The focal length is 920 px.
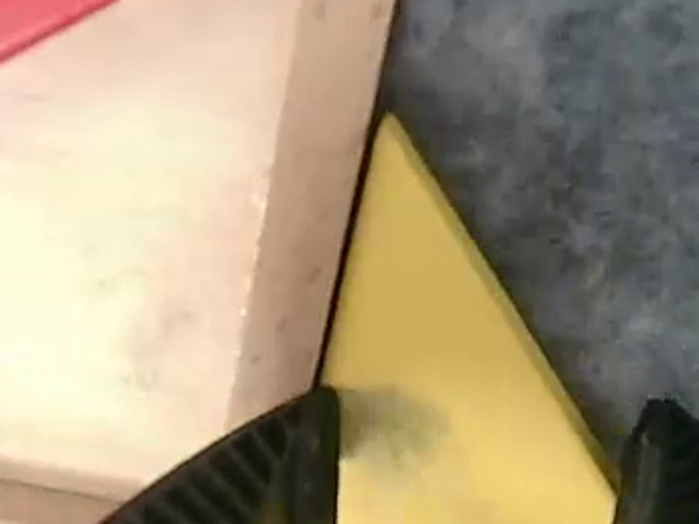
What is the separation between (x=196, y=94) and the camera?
0.375 ft

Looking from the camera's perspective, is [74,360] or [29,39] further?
[74,360]

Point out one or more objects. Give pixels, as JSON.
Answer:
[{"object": "yellow triangle", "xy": [433, 457]}]

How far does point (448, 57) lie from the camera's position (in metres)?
0.112

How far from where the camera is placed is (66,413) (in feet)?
0.442

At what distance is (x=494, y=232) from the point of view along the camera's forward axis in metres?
0.122

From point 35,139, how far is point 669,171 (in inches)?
3.17

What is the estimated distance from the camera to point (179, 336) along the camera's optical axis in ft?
0.420

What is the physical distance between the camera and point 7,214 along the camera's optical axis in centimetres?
12.3

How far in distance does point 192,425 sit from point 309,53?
0.058 m

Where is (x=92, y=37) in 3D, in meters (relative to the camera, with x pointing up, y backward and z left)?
(0.027, -0.113, 0.031)

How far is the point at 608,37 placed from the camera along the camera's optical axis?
110 mm

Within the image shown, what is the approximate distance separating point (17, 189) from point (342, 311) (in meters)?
0.045

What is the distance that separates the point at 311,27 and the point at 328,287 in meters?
0.033

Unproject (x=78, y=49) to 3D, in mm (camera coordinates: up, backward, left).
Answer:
(26, -113, 33)

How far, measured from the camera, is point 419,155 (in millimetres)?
117
